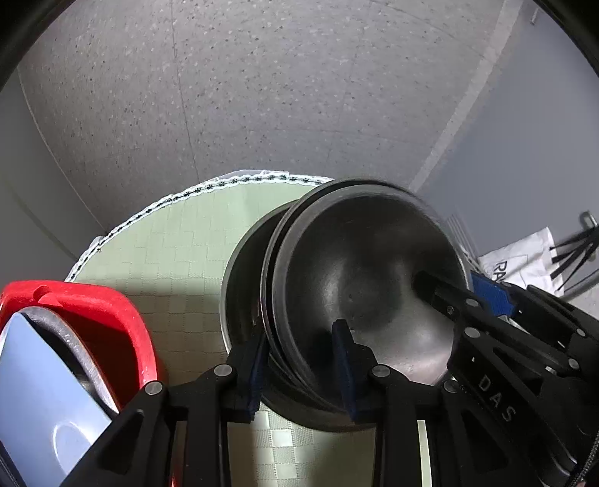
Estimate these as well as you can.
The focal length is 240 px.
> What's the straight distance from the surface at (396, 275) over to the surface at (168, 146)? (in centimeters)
88.8 centimeters.
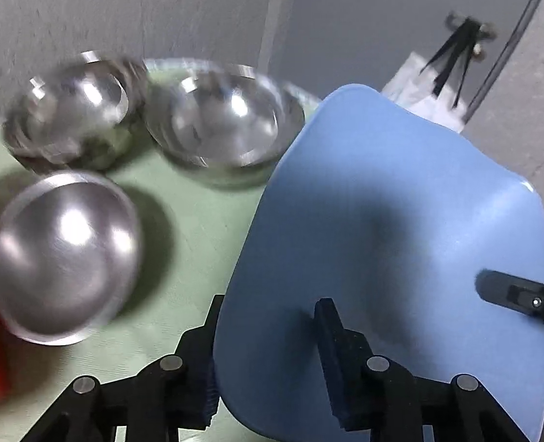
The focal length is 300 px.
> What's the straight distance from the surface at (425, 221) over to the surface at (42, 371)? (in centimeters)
28.9 centimeters.
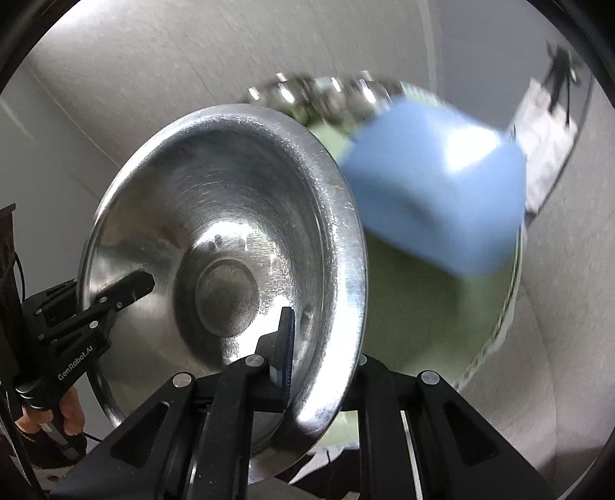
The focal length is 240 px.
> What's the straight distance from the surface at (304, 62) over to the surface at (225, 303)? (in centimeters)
121.6 centimeters.
